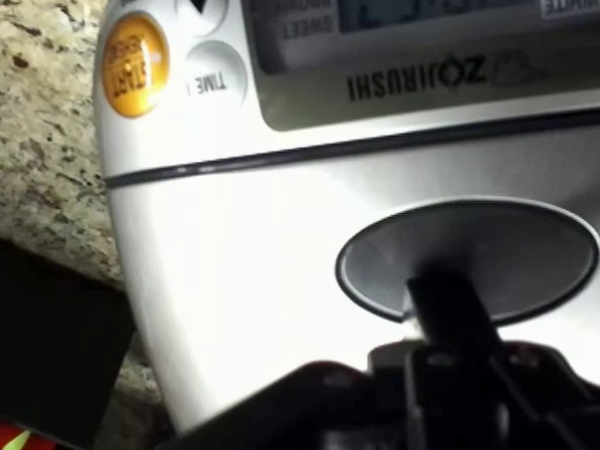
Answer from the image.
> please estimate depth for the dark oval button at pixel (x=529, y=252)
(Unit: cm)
16.8
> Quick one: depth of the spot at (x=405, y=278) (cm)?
17.5
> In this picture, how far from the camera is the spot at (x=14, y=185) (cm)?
43.9
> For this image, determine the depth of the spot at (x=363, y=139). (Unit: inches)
6.5
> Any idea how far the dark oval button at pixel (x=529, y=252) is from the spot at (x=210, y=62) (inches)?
3.4
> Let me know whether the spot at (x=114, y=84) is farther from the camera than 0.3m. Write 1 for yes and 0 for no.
0
